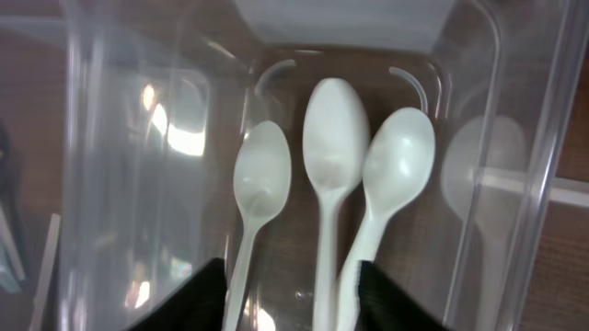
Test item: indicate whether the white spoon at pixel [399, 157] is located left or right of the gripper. right
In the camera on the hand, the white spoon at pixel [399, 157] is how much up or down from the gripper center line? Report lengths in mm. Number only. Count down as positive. -9
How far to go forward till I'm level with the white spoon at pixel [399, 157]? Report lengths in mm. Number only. 74
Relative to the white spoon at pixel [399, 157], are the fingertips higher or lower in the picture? lower
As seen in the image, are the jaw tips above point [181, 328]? yes
